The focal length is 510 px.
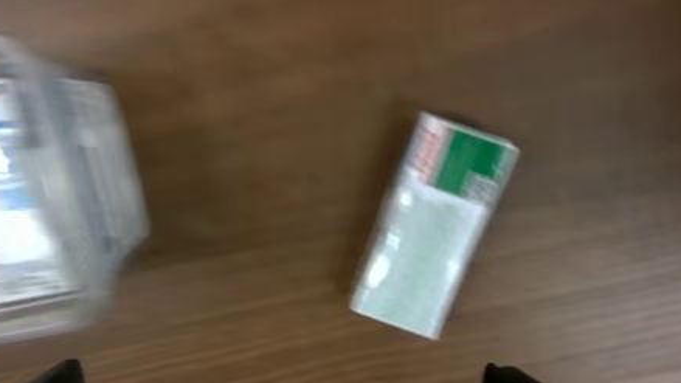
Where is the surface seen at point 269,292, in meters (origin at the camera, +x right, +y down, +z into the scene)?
(-0.046, 0.064, 0.316)

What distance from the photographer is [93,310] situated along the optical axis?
31.4 cm

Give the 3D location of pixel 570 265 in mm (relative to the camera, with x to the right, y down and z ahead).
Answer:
(140, 46, 320)

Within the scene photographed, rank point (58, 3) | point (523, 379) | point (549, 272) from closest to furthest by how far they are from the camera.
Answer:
point (523, 379) < point (58, 3) < point (549, 272)

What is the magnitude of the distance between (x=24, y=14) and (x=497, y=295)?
0.33 meters

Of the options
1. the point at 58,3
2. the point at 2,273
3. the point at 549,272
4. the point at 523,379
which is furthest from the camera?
the point at 549,272

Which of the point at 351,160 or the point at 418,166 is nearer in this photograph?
the point at 418,166

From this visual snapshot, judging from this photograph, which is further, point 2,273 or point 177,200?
point 177,200

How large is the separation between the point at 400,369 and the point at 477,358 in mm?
49

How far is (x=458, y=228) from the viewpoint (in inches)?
11.25

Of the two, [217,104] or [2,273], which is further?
[217,104]

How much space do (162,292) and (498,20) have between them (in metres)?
0.26

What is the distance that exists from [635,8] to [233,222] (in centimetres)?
25.8

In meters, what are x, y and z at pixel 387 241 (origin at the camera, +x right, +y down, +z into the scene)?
(0.025, 0.028, 0.288)

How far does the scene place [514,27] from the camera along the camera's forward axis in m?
0.29

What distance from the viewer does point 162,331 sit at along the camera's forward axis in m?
0.32

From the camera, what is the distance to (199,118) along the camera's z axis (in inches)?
11.58

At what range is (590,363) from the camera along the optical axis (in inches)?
13.12

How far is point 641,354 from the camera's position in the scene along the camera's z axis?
33.3cm

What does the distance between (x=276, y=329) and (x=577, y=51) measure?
243mm

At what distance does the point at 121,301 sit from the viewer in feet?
1.03

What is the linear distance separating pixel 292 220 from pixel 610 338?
0.21m

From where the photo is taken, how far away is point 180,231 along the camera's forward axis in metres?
0.31
